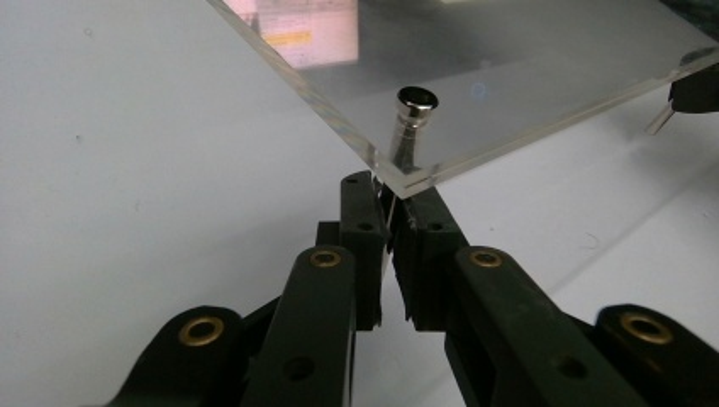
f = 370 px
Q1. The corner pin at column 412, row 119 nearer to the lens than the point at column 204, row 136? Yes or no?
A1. Yes.

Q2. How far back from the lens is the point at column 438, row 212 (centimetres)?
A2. 8.5 centimetres.

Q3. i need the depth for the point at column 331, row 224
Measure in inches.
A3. 3.5 inches.

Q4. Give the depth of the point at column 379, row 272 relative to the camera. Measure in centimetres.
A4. 7.8 centimetres.

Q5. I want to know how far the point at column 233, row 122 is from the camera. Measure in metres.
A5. 0.155 metres.

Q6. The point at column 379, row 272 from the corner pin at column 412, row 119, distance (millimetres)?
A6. 32 millimetres.

